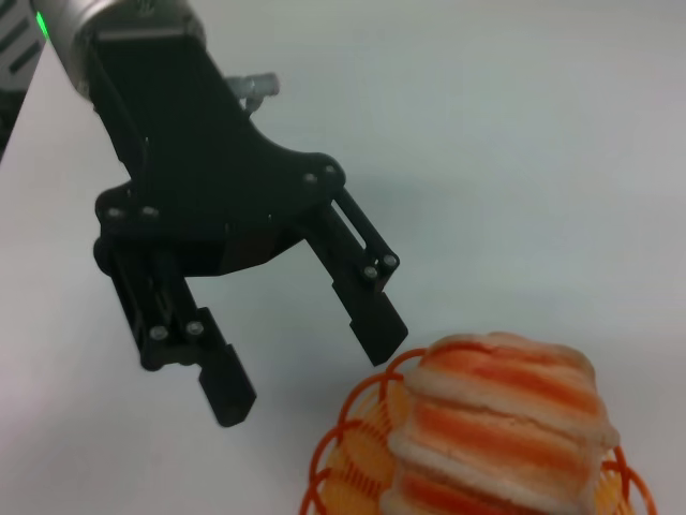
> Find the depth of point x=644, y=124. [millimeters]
398mm
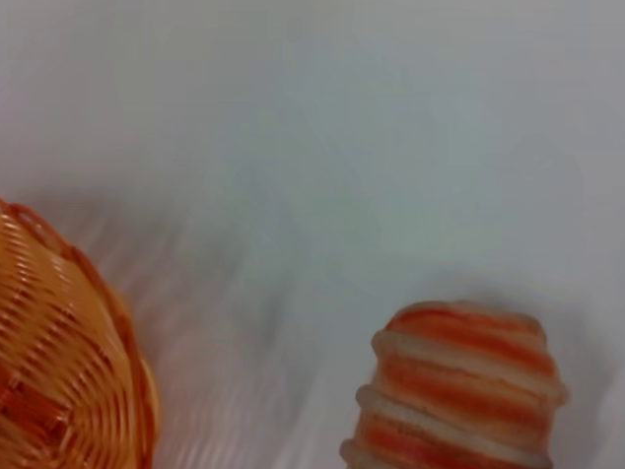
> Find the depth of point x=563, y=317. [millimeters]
229mm
